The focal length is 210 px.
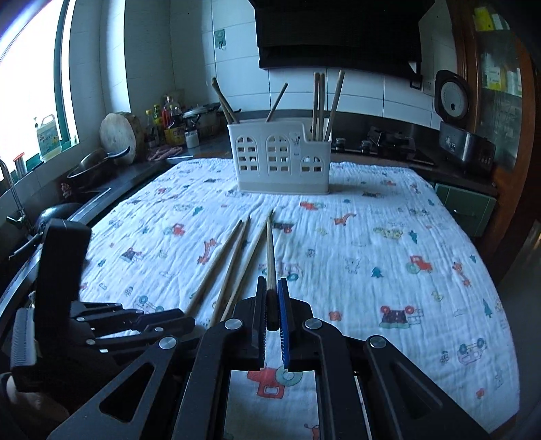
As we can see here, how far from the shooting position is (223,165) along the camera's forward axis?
1.981 feet

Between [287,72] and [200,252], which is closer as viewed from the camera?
[200,252]

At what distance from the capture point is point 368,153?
2.374 ft

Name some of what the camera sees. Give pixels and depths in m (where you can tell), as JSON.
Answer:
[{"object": "round board", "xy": [121, 135], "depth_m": 0.762}, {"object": "white utensil holder", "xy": [280, 159], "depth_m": 0.378}, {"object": "pot", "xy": [201, 118]}, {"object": "rice cooker", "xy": [457, 135]}, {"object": "pan", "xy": [96, 163], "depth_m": 0.692}]

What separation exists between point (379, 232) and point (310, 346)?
273 mm

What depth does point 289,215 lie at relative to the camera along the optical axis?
34.1 centimetres

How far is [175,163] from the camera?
2.781 ft

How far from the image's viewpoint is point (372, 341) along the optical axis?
5.9cm

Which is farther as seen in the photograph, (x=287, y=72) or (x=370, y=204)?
(x=287, y=72)

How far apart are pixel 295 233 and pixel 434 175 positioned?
68.5cm

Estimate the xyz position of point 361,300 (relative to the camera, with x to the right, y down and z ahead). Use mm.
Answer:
(97, 85, 198)

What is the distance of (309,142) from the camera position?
350mm

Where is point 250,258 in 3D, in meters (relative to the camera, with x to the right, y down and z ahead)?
(-0.026, 0.049, 0.265)

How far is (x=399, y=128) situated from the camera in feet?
3.144

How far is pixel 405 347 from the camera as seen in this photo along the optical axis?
5.59 inches

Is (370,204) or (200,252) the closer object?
(200,252)

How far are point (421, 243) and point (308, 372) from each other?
0.829ft

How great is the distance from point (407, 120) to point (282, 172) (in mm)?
1071
